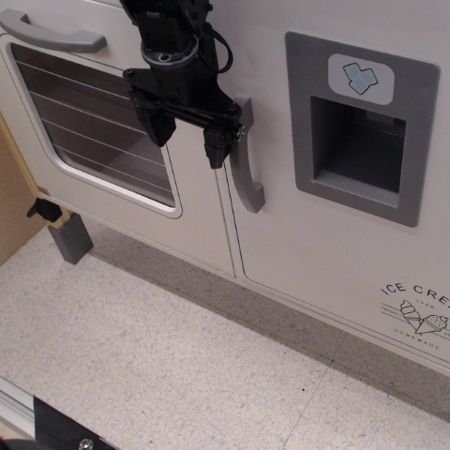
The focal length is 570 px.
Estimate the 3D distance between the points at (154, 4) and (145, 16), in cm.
1.1
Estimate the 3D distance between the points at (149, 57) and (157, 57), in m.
0.005
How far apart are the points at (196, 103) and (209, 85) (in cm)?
2.0
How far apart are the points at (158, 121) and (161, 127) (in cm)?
0.8
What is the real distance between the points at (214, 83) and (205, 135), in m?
0.040
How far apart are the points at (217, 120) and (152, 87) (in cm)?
5.6
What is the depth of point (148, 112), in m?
0.452
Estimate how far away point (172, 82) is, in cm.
40.8
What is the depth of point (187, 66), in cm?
39.1
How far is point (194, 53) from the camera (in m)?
0.391
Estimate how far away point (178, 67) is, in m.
0.388
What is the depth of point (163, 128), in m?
0.484
